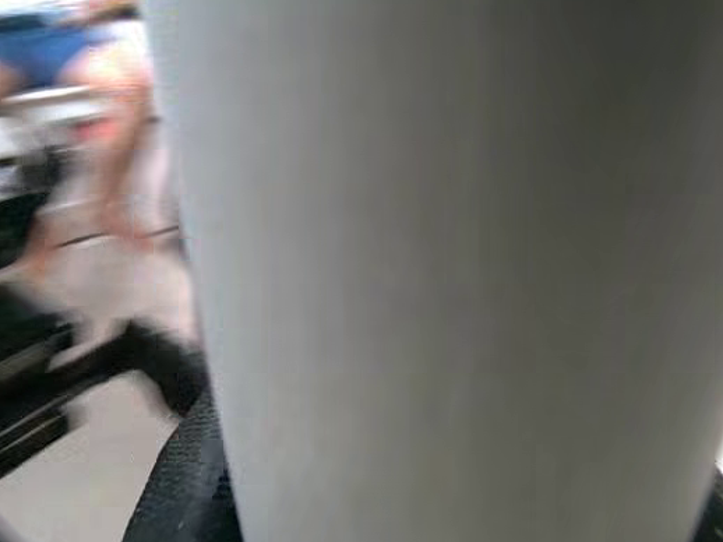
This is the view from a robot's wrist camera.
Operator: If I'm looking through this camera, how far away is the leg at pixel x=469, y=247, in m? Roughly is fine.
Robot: Around 0.04 m
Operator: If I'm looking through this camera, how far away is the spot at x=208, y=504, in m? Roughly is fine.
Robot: Around 0.06 m
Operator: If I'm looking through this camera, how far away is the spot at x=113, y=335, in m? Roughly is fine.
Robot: Around 0.20 m
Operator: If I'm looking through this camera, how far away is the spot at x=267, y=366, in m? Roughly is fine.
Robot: Around 0.05 m
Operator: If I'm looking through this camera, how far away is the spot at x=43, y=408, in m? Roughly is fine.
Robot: Around 0.18 m
